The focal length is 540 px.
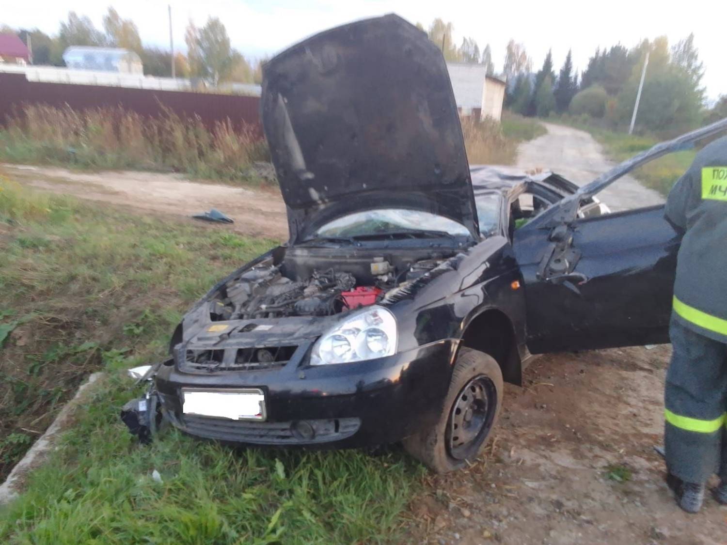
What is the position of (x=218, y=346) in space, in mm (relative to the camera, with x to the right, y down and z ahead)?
(-686, 348, 2545)

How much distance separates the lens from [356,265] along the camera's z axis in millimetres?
3211

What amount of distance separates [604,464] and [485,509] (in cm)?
76

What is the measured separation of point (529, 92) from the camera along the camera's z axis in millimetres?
71438

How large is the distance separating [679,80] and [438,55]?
4948 centimetres

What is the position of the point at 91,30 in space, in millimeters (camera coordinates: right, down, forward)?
(-32484, -28926, 64250)

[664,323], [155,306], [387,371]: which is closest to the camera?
[387,371]

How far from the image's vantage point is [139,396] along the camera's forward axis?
347 centimetres

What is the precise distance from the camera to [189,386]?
2.45 meters

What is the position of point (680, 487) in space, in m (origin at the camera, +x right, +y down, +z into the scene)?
(1.47, 1.00, 2.49)

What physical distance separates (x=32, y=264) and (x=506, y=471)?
4.99 meters

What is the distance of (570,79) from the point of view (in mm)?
77625

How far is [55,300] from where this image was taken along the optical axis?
16.5 feet

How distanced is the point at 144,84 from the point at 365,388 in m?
32.5

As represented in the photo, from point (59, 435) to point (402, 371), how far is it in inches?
95.1

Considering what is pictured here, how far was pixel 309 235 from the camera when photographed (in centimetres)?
366

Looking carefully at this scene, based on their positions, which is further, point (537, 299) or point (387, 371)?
point (537, 299)

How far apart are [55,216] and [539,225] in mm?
6603

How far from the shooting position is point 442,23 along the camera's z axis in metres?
56.7

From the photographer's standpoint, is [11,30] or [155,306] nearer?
[155,306]

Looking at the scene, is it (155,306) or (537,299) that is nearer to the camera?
(537,299)

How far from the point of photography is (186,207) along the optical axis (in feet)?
31.0

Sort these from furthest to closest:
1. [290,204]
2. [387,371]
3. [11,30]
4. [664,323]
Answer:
[11,30]
[290,204]
[664,323]
[387,371]
